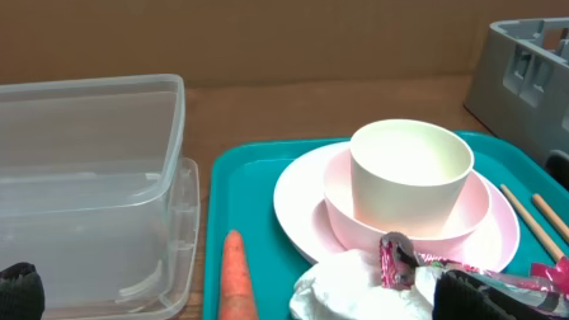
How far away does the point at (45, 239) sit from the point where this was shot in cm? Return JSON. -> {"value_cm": 23.9}
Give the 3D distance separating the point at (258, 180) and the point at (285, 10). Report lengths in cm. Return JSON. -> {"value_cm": 27.5}
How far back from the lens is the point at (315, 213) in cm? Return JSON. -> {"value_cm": 35.7}
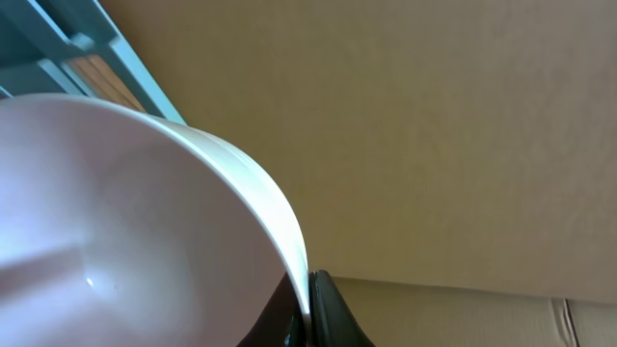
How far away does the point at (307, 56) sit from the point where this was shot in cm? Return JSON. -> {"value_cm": 23.6}
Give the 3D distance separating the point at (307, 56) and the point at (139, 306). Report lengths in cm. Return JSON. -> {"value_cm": 19.2}
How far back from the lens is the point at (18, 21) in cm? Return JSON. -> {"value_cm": 13.9}
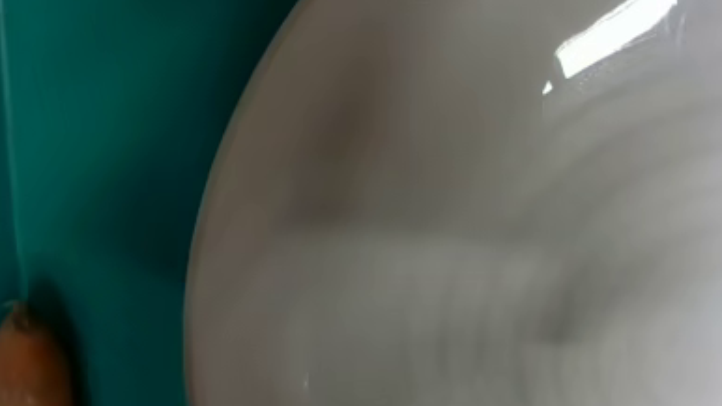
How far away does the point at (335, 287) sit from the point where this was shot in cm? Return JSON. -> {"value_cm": 10.8}
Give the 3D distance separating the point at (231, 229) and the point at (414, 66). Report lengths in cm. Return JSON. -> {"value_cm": 3.9}
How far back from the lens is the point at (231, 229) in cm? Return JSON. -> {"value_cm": 9.9}
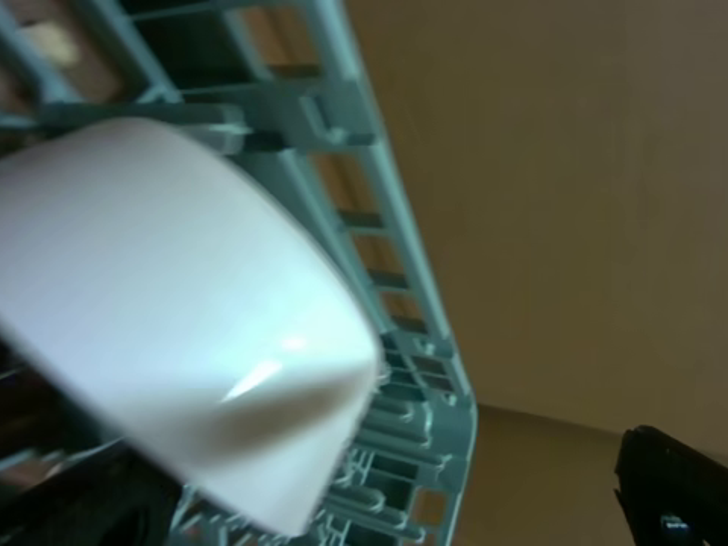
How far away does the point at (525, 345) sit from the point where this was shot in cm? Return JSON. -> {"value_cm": 49.3}
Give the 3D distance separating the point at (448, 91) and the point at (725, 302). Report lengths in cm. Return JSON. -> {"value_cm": 25.2}
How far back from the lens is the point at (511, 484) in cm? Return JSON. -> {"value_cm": 63.1}
